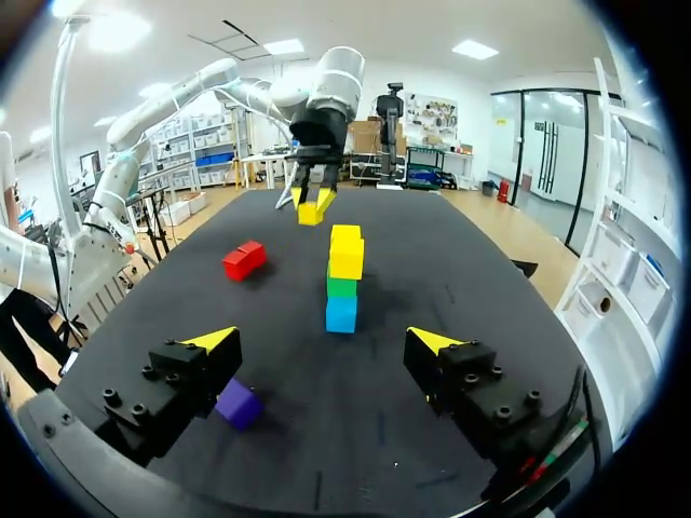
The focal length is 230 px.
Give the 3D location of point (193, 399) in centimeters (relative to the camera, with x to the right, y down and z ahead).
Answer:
(-4.8, 5.2, 5.6)

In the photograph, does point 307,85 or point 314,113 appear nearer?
point 314,113

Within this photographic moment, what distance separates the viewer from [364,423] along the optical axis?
14.2 centimetres

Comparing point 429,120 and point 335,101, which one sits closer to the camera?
point 335,101

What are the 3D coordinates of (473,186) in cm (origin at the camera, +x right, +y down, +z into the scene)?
(306.7, -138.6, 405.6)

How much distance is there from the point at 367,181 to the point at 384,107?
1.763 m

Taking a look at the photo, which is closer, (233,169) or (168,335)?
(168,335)

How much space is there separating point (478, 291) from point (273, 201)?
0.560m

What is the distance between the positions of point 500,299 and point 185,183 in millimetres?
5390

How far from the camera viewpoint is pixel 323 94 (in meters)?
0.336

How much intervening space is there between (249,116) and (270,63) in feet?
4.032

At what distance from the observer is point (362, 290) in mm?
294

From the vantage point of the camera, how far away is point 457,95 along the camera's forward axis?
3338mm

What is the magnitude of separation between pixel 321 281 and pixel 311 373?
5.67 inches

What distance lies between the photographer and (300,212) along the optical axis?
1.167 ft

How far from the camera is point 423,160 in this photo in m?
3.860

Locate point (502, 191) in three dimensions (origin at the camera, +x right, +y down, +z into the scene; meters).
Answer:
(3.355, -1.155, 3.402)

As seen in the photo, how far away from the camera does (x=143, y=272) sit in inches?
65.58

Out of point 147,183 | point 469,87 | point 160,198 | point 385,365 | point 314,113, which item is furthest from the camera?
point 469,87

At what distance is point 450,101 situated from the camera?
135.47 inches

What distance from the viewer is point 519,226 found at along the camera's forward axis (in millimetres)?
2447

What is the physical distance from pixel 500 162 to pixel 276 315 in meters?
5.283

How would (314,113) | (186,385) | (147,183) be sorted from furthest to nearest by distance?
(147,183) → (314,113) → (186,385)
